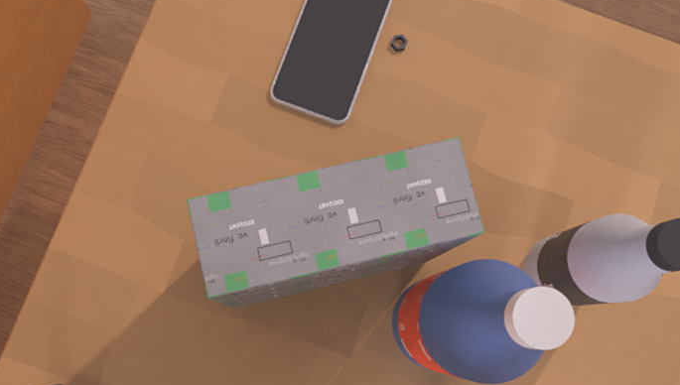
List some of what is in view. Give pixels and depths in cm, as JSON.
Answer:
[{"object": "phone", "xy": [335, 37], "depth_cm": 73.4}, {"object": "box", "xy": [334, 223], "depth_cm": 49.2}, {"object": "bottle", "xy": [480, 321], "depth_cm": 47.3}]

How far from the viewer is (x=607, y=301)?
59.3 cm

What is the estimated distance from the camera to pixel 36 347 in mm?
686

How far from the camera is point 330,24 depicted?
0.74 meters

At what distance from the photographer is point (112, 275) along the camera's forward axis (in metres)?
0.70

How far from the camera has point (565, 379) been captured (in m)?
0.71

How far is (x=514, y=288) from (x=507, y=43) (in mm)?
330

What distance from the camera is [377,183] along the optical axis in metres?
0.50

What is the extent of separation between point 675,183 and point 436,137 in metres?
0.21

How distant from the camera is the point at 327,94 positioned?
0.72m

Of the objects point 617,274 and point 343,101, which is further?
point 343,101

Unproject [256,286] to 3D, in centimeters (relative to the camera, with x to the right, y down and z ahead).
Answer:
(-4.8, 5.4, 48.4)

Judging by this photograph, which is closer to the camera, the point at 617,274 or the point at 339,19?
the point at 617,274

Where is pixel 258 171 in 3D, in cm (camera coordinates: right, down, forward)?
(-6.9, -1.8, 72.0)

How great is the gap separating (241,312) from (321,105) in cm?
18.6

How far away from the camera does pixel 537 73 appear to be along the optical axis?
2.453 ft

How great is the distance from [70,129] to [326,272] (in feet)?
3.13
